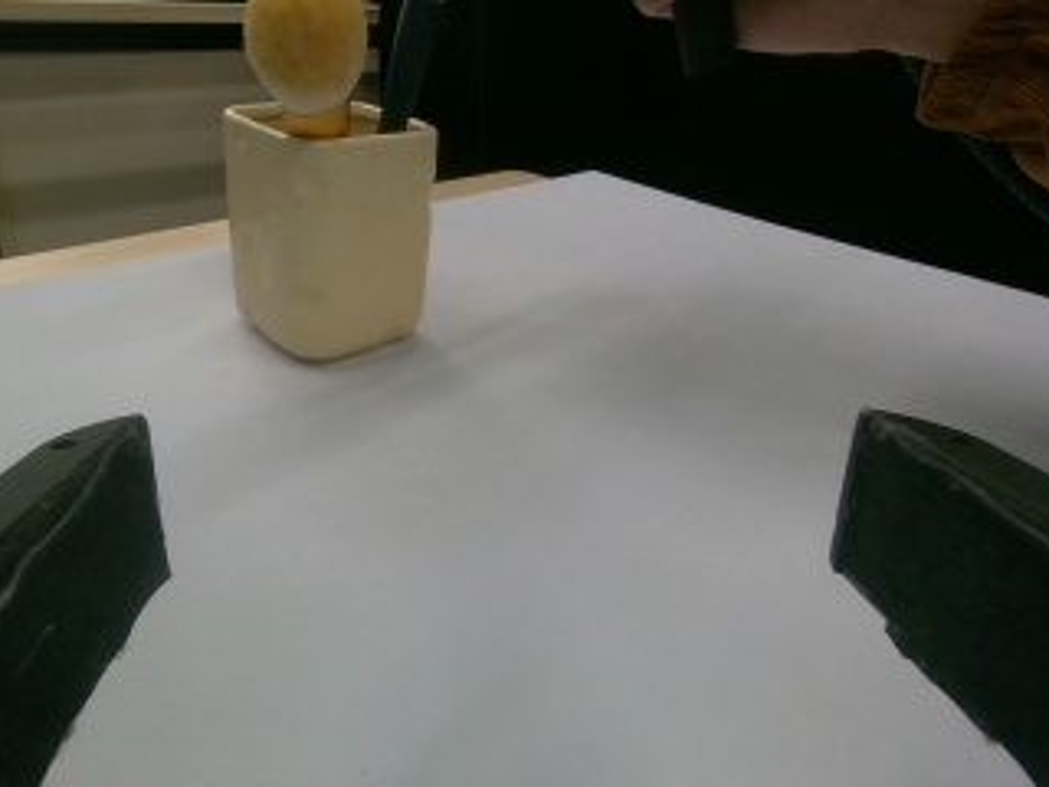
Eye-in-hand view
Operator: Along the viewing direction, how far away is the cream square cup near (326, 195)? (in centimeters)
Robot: 30.4 cm
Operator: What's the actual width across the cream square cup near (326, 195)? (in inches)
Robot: 3.8 in
